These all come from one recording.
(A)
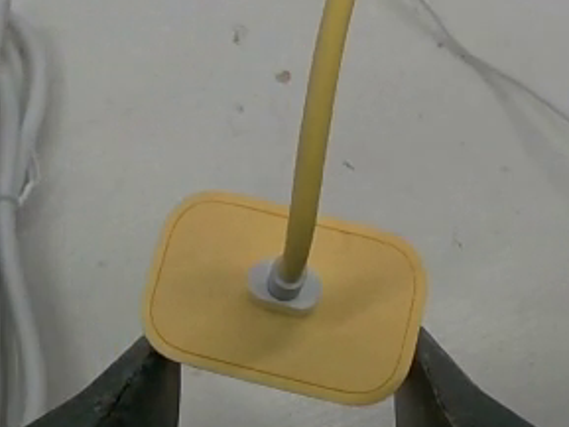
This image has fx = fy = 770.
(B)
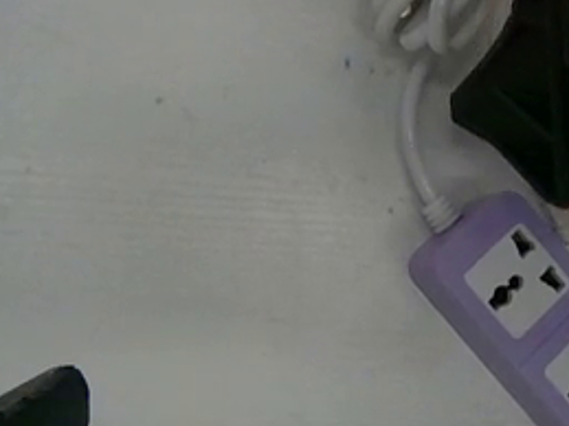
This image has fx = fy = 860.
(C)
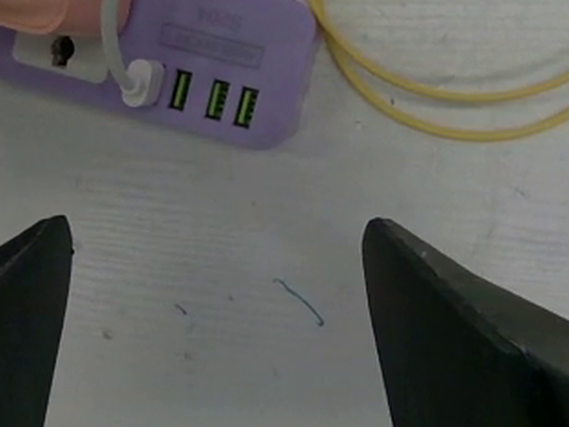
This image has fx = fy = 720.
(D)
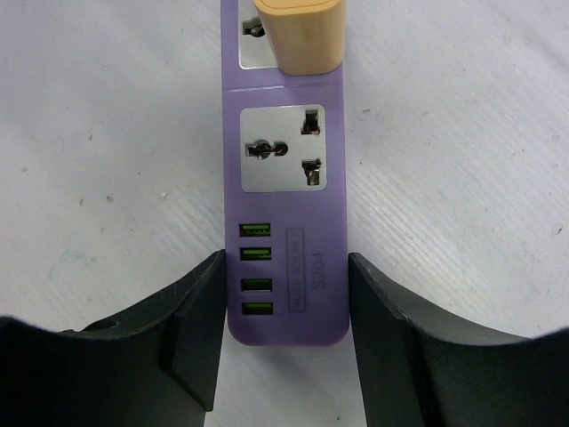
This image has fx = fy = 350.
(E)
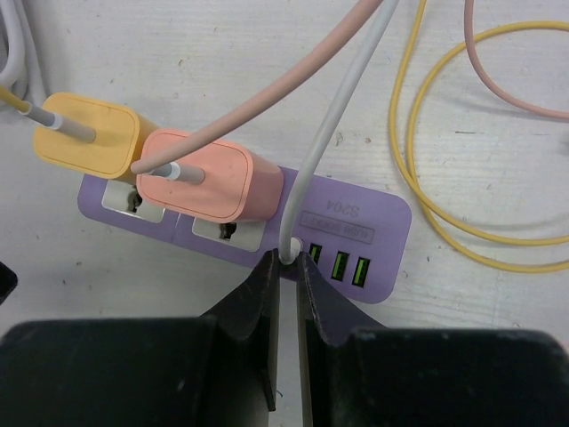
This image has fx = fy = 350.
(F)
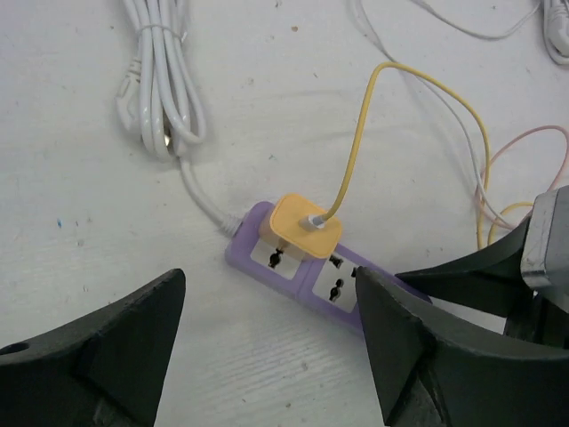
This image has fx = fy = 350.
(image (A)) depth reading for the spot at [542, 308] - 29.4 centimetres
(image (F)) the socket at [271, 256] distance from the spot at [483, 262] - 13.5 centimetres
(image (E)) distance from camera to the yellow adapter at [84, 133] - 11.9 centimetres
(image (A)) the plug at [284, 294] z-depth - 11.5 centimetres
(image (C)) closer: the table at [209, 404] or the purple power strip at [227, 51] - The purple power strip
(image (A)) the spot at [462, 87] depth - 32.7 centimetres
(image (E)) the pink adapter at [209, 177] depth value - 11.4 centimetres
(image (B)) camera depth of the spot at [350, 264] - 34.7 centimetres
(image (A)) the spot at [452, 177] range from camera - 31.0 centimetres
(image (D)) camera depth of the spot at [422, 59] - 16.1 centimetres
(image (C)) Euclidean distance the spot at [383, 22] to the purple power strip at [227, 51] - 5.8 centimetres
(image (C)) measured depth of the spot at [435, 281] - 11.0 centimetres
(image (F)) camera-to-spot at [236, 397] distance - 24.2 centimetres
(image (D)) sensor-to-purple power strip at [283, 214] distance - 13.7 centimetres
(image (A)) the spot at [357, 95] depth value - 32.0 centimetres
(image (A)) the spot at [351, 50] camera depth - 32.8 centimetres
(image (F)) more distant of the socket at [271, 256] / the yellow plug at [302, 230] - The socket
